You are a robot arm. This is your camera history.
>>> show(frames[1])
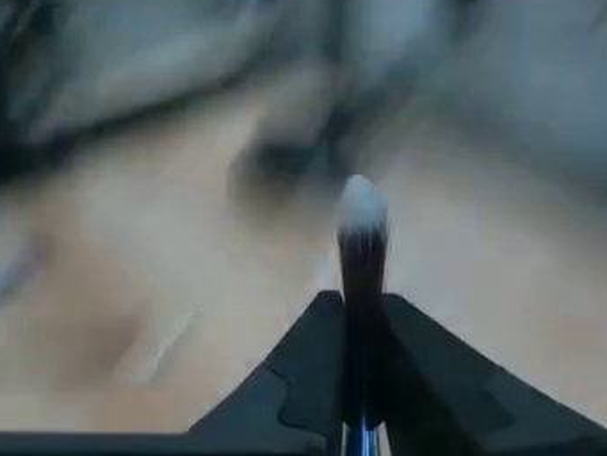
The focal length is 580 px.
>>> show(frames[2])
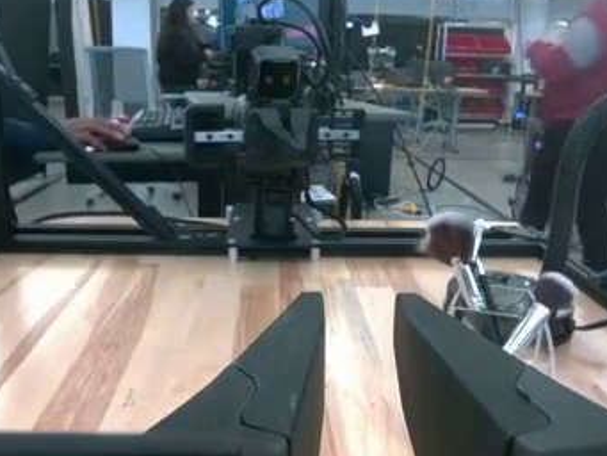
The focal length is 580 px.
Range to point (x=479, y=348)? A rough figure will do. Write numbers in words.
Eight centimetres

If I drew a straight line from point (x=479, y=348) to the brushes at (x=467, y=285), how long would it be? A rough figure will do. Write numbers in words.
Thirty-nine centimetres

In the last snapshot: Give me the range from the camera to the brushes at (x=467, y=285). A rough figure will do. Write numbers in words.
Forty-six centimetres

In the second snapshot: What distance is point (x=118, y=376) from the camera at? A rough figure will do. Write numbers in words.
Forty-seven centimetres

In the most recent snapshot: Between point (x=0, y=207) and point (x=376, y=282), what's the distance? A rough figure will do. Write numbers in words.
Forty-eight centimetres

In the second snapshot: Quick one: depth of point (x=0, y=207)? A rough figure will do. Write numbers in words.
Seventy-three centimetres

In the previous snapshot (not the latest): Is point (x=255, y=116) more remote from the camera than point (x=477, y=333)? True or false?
True

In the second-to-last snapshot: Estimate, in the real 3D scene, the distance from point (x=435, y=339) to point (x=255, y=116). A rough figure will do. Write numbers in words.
Sixty-six centimetres

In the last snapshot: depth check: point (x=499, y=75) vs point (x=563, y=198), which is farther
Point (x=499, y=75)

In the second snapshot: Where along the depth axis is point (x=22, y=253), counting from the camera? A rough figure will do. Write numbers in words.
Seventy-four centimetres

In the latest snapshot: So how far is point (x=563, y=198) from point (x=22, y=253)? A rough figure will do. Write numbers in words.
Sixty-four centimetres

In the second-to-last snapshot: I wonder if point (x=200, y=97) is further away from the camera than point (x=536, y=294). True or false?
True

